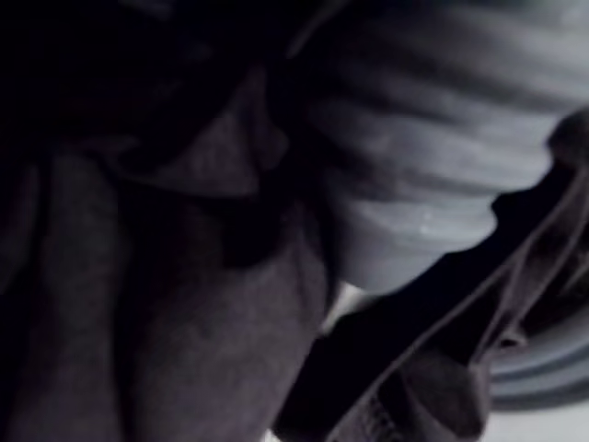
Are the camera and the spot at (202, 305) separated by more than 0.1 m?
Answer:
no
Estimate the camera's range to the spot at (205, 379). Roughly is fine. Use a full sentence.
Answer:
The z-distance from the camera to the spot at (205, 379) is 0.05 m.
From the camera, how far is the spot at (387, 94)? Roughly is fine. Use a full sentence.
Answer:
As far as I can tell, the spot at (387, 94) is 0.06 m from the camera.
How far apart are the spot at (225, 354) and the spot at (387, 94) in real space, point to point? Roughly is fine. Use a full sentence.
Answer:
The distance separating the spot at (225, 354) and the spot at (387, 94) is roughly 0.06 m.
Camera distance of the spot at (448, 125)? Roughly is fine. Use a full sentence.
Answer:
In camera coordinates, the spot at (448, 125) has a depth of 0.06 m.
